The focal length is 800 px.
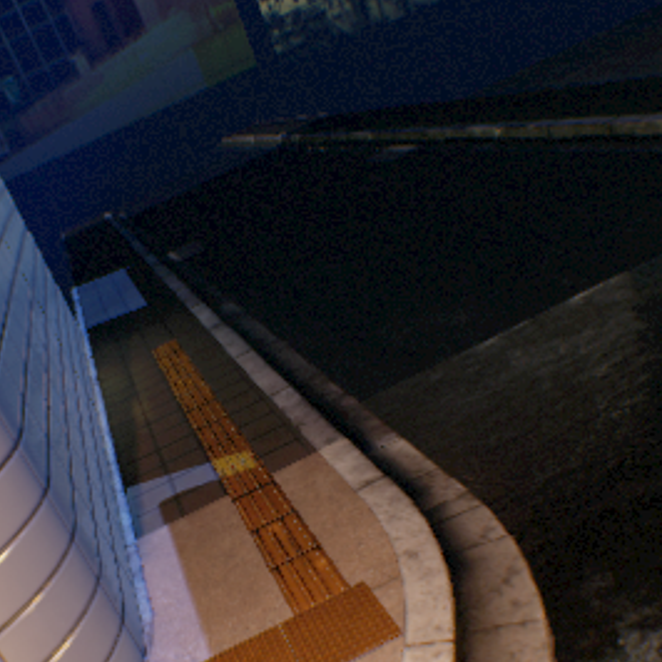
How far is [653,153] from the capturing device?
1008 centimetres

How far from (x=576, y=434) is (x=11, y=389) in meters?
3.38

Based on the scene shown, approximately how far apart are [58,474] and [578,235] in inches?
238

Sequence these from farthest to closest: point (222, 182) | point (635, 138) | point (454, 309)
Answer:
point (222, 182) > point (635, 138) > point (454, 309)

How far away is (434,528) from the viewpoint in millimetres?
4626

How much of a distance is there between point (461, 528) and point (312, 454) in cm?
140

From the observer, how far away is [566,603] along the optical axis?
3.76 meters

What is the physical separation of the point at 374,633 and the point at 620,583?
118cm

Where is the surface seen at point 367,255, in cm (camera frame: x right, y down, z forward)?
(42, -90, 1068)

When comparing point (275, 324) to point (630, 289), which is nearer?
point (630, 289)

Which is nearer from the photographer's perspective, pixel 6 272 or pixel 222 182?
pixel 6 272

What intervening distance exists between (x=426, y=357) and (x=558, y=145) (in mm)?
6202

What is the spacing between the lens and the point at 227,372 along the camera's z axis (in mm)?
7843

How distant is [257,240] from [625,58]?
6.90 meters

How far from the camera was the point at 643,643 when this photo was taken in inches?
134

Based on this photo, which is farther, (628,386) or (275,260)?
(275,260)

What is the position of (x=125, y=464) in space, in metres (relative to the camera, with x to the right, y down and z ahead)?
(-1.78, 1.16, 6.62)

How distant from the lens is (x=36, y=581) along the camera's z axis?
131 inches

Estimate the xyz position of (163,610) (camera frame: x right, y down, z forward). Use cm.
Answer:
(-98, 165, 440)

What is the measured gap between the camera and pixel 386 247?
10.7m

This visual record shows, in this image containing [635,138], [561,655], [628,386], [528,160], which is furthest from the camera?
[528,160]

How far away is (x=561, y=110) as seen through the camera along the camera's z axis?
13165mm

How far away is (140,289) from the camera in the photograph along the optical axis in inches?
514
